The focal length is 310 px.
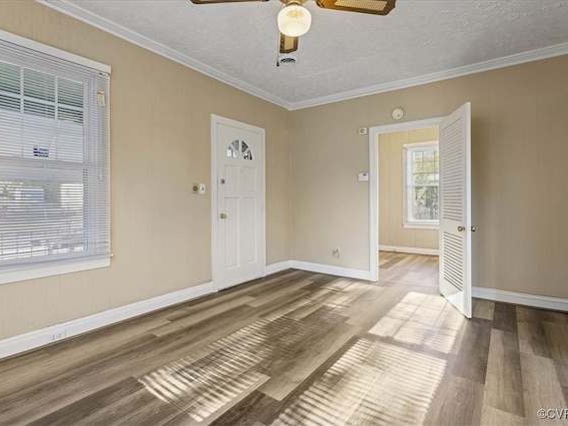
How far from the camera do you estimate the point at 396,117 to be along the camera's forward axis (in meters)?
4.14

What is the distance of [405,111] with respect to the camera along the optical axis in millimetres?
4081

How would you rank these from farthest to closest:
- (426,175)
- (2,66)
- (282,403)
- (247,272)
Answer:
(426,175) → (247,272) → (2,66) → (282,403)

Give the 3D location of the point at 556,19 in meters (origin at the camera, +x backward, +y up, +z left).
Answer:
(-2.67, 1.67, -2.36)

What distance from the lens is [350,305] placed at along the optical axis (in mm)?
3364

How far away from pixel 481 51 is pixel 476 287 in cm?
261

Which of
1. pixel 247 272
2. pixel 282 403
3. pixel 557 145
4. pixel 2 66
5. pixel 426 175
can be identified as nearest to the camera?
pixel 282 403

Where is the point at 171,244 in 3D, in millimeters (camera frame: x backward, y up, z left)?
(-3304, -346, 1225)

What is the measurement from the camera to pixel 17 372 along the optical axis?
203 cm

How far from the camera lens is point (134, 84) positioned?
296cm

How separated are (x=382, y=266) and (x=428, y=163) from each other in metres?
2.73

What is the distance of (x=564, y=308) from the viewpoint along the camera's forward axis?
3169 millimetres

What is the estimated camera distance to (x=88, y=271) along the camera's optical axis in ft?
8.68

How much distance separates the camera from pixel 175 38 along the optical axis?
2.96 meters

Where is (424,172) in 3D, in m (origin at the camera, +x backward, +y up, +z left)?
(-6.65, 0.89, -3.04)

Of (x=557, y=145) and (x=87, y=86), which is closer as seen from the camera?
(x=87, y=86)

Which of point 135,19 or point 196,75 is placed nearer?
point 135,19

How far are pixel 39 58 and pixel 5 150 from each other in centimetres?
77

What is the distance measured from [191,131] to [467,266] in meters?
3.24

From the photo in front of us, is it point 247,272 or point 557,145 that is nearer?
point 557,145

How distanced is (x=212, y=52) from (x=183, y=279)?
8.21 ft

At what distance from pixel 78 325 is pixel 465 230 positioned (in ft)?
11.9

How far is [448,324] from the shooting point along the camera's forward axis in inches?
113
